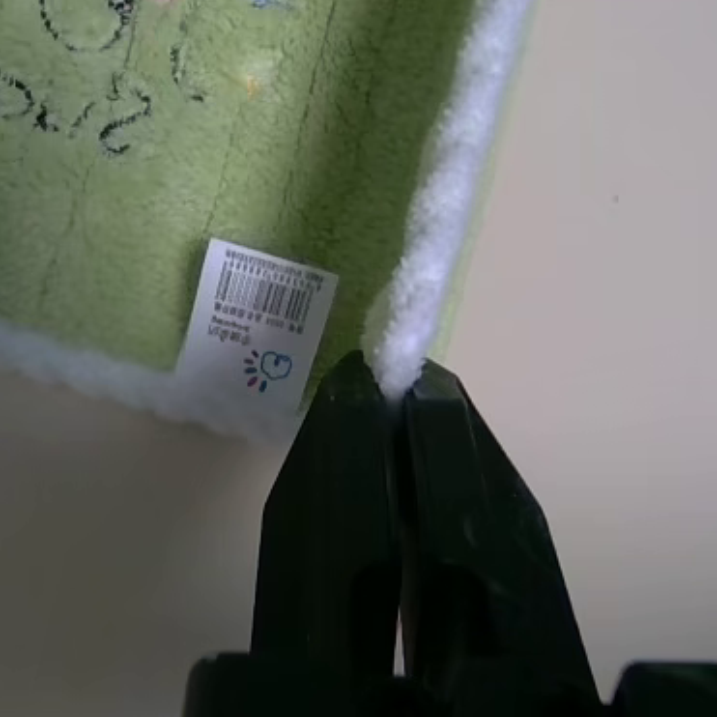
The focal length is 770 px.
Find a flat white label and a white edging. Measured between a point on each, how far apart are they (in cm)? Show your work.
Flat white label: pixel (258, 315), depth ≈ 13.3 cm
White edging: pixel (464, 114), depth ≈ 10.8 cm
Offset in the image plane ≈ 4.2 cm
Depth offset = 13.3 - 10.8 = 2.5 cm
Straight-line distance = √(offset in the image plane² + depth offset²) = √(4.2² + 2.5²) = 4.9 cm
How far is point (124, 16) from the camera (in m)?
0.138
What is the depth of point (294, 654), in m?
0.064
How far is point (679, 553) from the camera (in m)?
0.180
